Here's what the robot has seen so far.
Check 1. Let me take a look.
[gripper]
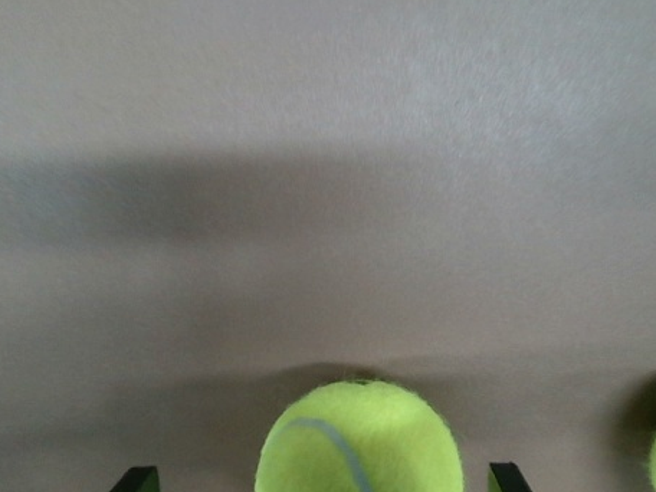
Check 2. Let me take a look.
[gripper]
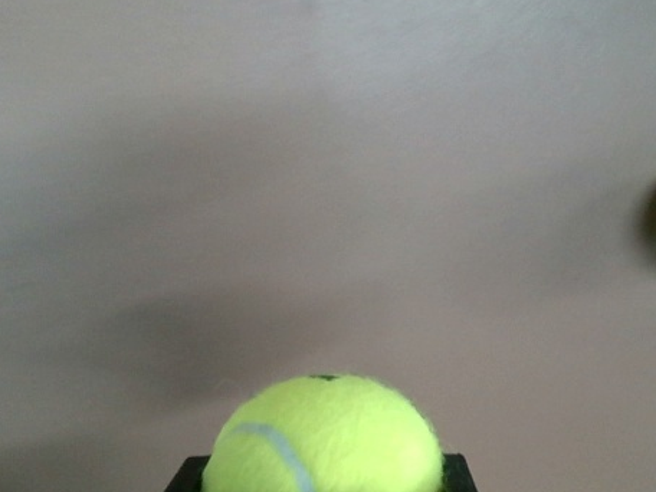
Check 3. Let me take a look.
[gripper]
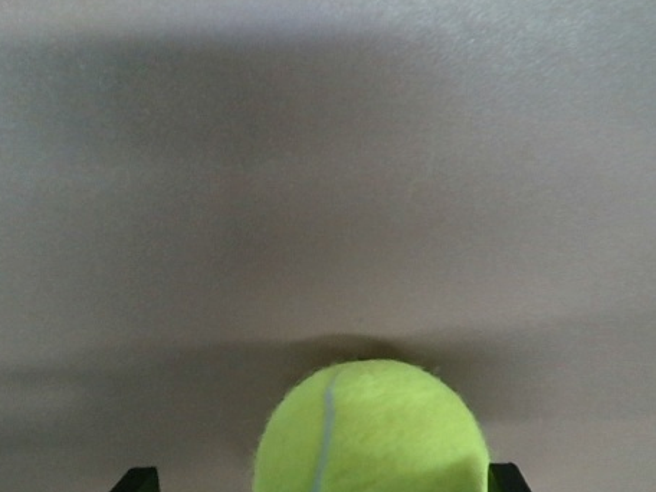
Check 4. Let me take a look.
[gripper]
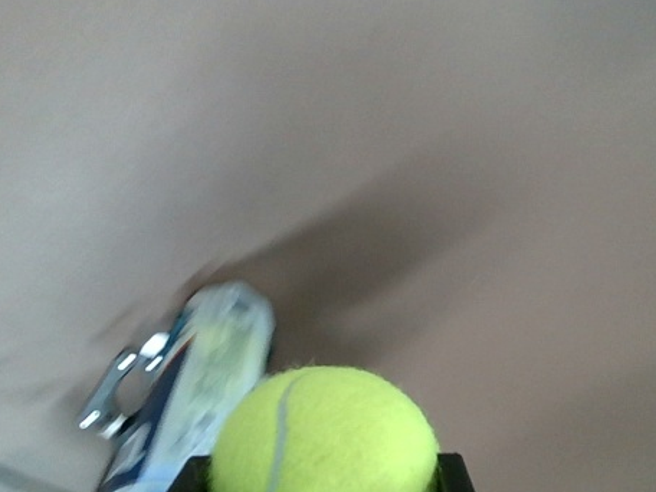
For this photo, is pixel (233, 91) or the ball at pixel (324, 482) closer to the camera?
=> The ball at pixel (324, 482).
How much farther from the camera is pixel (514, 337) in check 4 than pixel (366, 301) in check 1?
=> 10.0 in.
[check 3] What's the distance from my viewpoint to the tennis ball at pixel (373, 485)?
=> Approx. 5.0 in.
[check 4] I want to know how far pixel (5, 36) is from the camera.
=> Approx. 14.4 in.
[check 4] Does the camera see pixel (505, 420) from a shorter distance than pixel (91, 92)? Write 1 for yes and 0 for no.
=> 0
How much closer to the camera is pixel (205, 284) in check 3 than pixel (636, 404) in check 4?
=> 11.9 in.
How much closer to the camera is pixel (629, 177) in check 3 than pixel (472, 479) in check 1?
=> 2.0 in.
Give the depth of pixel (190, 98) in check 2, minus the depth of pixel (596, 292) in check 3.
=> 4.5 in.
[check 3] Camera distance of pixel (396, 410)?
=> Approx. 5.4 in.
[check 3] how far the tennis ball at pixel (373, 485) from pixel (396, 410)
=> Approx. 0.7 in.
